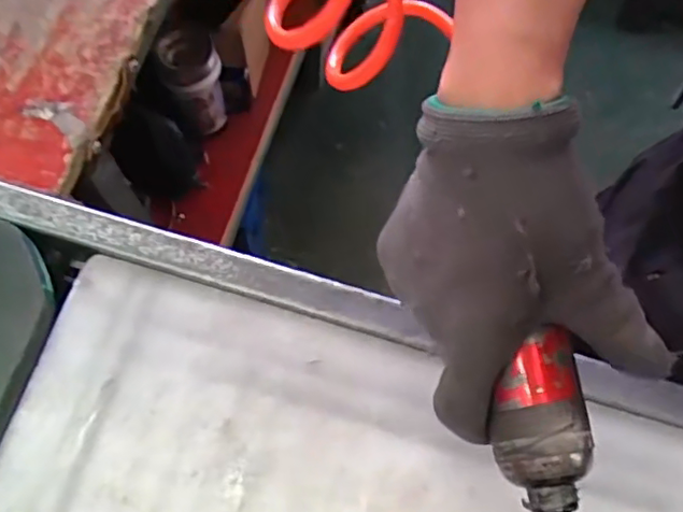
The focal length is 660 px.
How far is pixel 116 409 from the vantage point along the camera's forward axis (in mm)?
364

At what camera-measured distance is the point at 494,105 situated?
0.811ft

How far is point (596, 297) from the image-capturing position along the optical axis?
0.849ft

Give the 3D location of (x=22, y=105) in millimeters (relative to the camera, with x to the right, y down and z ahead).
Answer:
(-209, -98, 431)

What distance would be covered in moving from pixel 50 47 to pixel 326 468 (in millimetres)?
327

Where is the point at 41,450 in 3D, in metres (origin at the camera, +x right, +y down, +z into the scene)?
(-0.161, 0.104, 0.354)

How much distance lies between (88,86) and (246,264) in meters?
0.168

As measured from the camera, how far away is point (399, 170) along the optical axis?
131.7cm

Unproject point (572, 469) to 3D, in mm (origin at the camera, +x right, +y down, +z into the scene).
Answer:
(91, 84, 259)

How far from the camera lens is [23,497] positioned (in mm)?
346

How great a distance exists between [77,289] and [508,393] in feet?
0.829

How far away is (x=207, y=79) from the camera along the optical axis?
2.905 feet

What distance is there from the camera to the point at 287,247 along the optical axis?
4.045 feet

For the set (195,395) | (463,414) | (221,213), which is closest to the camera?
(463,414)

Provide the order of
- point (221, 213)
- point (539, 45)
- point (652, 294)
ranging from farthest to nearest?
1. point (221, 213)
2. point (652, 294)
3. point (539, 45)

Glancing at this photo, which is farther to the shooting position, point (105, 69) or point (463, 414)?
point (105, 69)

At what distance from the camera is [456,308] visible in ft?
0.849

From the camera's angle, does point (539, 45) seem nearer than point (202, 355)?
Yes

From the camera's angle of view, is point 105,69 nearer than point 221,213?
Yes

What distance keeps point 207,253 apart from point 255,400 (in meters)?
0.091

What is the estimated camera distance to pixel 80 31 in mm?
448

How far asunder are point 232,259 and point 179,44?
0.574 m
